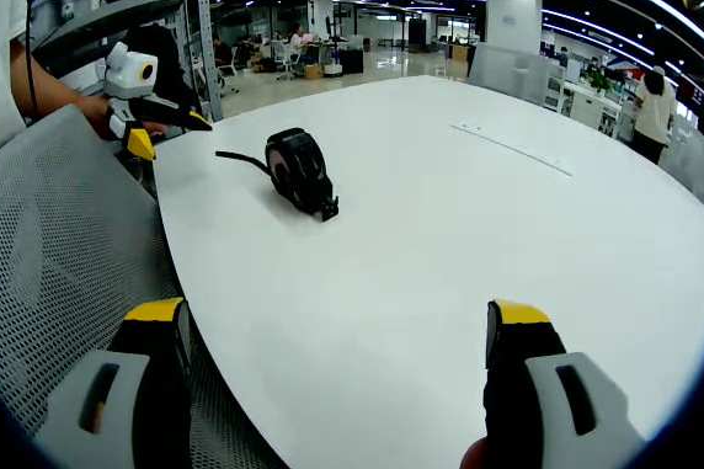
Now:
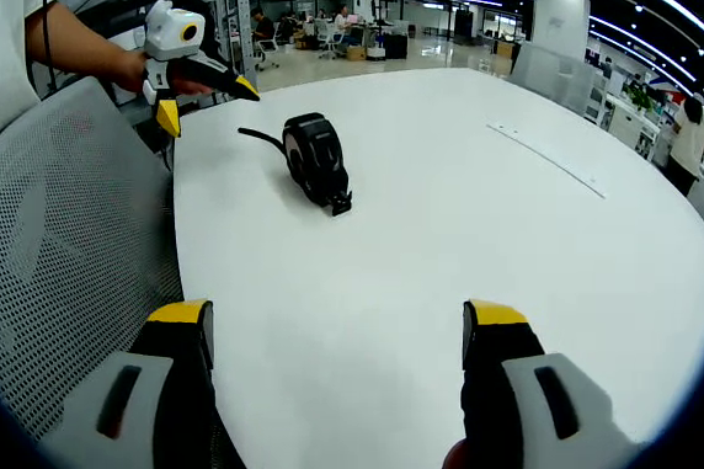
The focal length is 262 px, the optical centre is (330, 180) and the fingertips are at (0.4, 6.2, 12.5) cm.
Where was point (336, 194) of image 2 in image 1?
[324, 201]
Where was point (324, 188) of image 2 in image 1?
[312, 196]
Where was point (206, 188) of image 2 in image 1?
[192, 209]
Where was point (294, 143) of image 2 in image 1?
[279, 157]
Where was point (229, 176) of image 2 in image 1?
[213, 196]
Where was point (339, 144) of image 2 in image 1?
[321, 155]
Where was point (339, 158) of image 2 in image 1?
[322, 167]
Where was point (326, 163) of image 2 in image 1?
[312, 172]
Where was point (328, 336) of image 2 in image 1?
[327, 340]
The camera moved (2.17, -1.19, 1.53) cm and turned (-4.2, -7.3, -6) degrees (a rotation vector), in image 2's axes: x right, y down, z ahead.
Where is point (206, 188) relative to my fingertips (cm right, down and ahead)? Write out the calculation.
Match in image 1: (192, 209)
Lens distortion: too large to triangulate
Depth by eye ≈ 32.0 cm
Right of the camera ≈ -16.6 cm
Down from the camera ≈ 1.1 cm
From the fingertips = (right, down, depth) − fingertips = (-16.6, 1.1, 32.0) − (0.4, 6.2, 12.5) = (-17.0, -5.1, 19.5) cm
Would closing now pinch that exact spot? no
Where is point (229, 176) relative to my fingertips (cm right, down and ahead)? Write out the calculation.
Match in image 1: (213, 196)
Lens distortion: too large to triangulate
Depth by eye ≈ 34.2 cm
Right of the camera ≈ -13.9 cm
Down from the camera ≈ -0.5 cm
From the fingertips = (right, down, depth) − fingertips = (-13.9, -0.5, 34.2) − (0.4, 6.2, 12.5) = (-14.3, -6.7, 21.7) cm
Would closing now pinch that exact spot? no
